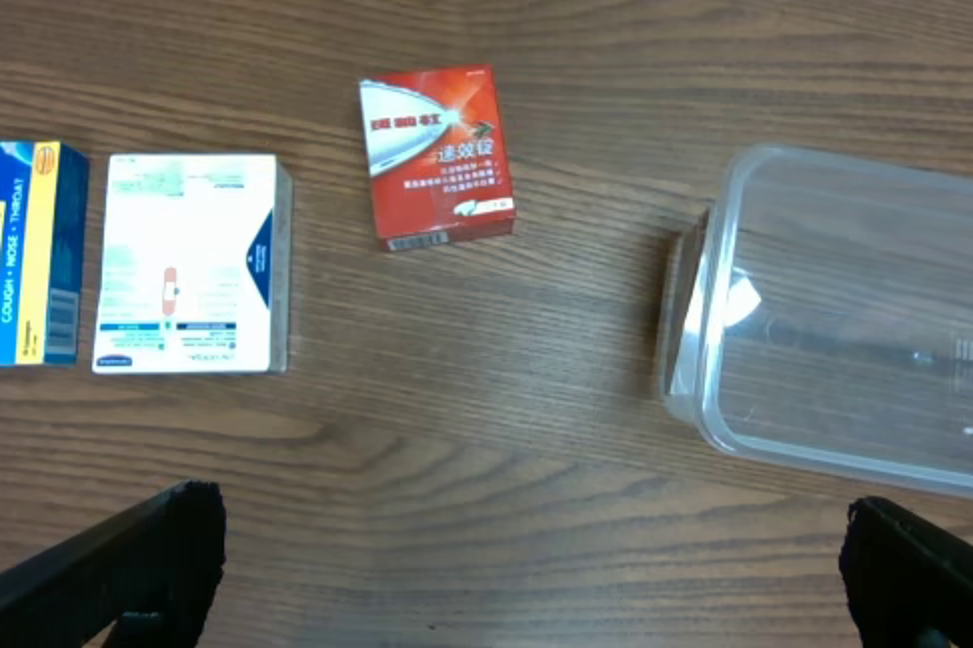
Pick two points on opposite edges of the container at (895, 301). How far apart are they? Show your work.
Actual span ≈ 13.7 cm
Edge pixels: (903, 485), (956, 178)
Span in pixels = sqrt((956 - 903)^2 + (485 - 178)^2) = 312 px
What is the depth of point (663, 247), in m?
0.368
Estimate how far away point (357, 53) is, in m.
0.369
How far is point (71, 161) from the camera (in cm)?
32.9
